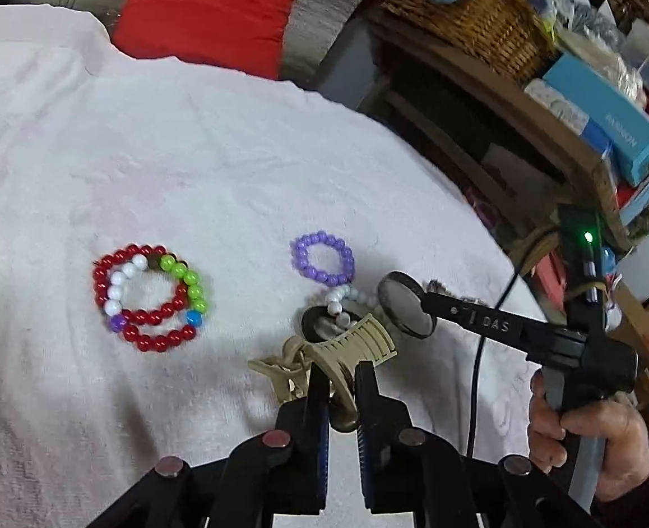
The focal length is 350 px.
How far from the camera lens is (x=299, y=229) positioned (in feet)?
0.977

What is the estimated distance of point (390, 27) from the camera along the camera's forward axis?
2.537 feet

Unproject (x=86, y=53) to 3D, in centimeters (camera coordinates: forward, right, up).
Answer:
(33.2, -34.1, 30.4)

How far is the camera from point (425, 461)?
0.219 feet

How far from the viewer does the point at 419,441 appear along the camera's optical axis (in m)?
0.074

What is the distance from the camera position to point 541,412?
0.575 ft

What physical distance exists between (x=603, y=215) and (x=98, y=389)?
0.893 meters

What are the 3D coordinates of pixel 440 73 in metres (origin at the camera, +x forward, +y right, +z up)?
(0.688, 0.267, 0.453)

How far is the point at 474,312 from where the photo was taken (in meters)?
0.195

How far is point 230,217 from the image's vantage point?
0.266m

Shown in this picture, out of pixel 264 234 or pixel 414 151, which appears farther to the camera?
pixel 414 151

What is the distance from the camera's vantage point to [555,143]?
45.9 cm

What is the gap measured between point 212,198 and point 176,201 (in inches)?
1.25

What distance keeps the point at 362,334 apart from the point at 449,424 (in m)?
0.145

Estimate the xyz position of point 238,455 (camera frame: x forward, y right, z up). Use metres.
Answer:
(0.071, -0.021, -0.045)

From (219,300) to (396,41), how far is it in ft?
2.938

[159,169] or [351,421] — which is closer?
[351,421]

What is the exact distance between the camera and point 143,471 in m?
0.123

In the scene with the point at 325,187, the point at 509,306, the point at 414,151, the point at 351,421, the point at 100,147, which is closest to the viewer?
the point at 351,421

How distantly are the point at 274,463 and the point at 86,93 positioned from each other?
1.479ft

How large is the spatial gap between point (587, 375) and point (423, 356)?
0.140 metres

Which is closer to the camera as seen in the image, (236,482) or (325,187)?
(236,482)

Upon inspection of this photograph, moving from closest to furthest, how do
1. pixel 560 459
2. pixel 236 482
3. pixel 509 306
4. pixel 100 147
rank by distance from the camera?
pixel 236 482 → pixel 560 459 → pixel 100 147 → pixel 509 306
